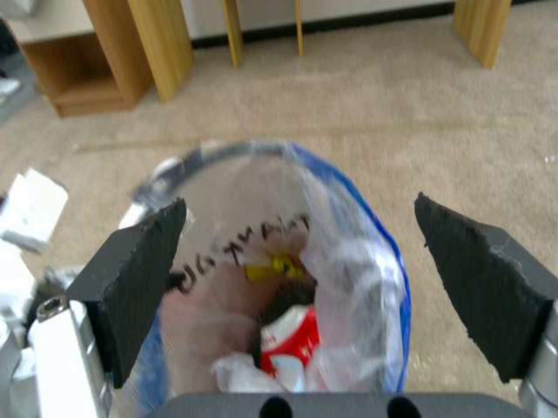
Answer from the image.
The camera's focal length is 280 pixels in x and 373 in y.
[request] Find the distance between the surface at 384,74 and the camera. Measure in cm.
[reply] 117.5
[request] Of the two, the surface at 517,331 and the surface at 389,189, which one is farther back?
[reply] surface at 389,189
[request] Looking at this photo, what's the depth of the surface at 481,177 in cm?
[reply] 77.2
[request] Which is farther away in this picture, the surface at 411,226 or the surface at 389,77?
[reply] surface at 389,77
[request] Give me the range from the camera to the surface at 538,23. Measure in cm.
[reply] 121.5
[request] If I drew a straight line from the surface at 389,77 to the surface at 389,189, how long would it be in cm?
[reply] 52.5
